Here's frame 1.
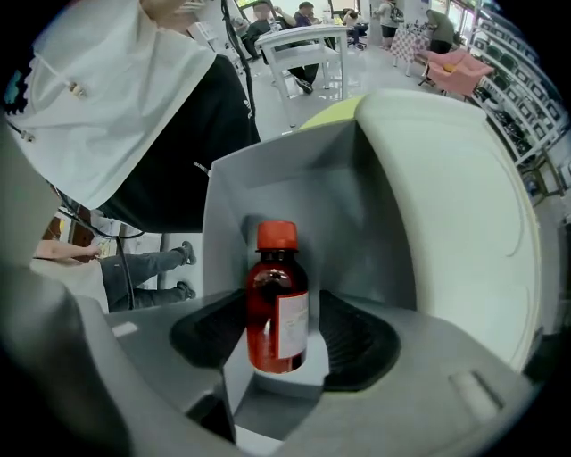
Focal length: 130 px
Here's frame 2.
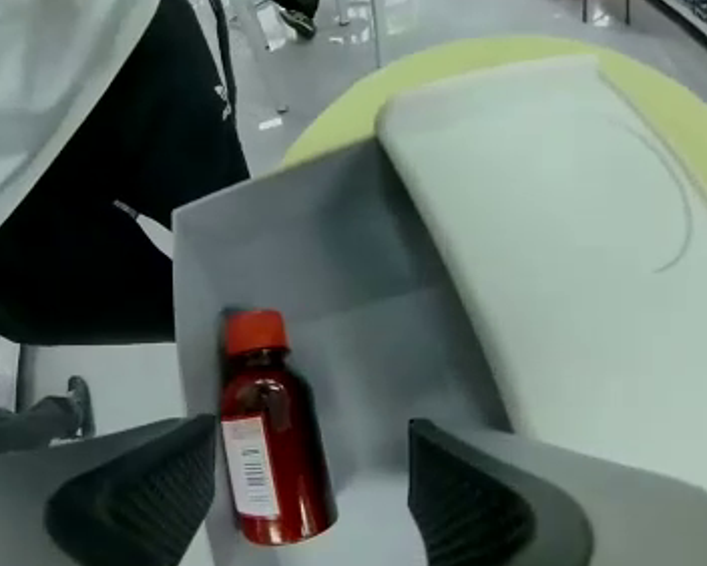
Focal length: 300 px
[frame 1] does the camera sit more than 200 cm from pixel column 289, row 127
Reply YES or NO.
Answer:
NO.
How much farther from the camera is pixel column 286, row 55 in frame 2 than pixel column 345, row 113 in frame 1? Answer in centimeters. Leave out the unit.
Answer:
126.2
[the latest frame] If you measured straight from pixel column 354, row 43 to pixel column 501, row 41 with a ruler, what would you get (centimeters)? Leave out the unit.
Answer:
157.3
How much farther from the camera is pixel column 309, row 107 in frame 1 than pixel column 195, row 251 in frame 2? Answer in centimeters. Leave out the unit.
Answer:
100.2
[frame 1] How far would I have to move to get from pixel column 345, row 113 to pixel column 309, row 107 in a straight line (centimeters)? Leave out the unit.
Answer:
153.0
